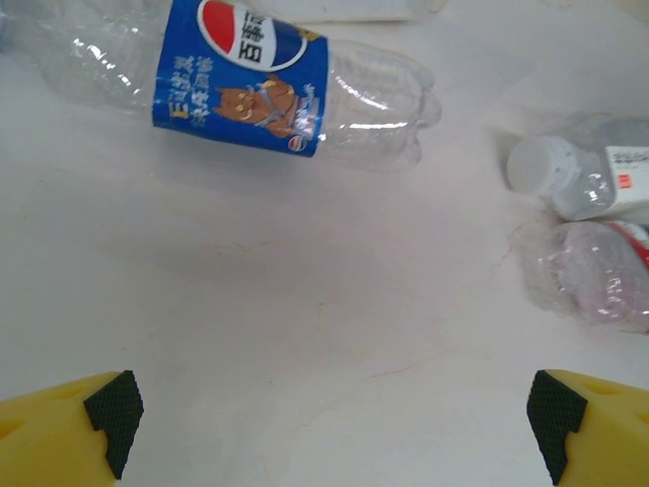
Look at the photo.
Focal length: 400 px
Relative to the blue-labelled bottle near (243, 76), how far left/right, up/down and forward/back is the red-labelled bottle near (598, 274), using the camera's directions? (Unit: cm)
19.3 to the right / 9.4 down / 4.5 forward
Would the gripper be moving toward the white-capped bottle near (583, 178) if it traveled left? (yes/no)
No.
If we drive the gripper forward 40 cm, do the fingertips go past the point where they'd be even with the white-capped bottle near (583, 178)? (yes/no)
Yes.
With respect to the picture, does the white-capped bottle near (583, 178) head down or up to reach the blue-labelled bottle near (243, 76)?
up
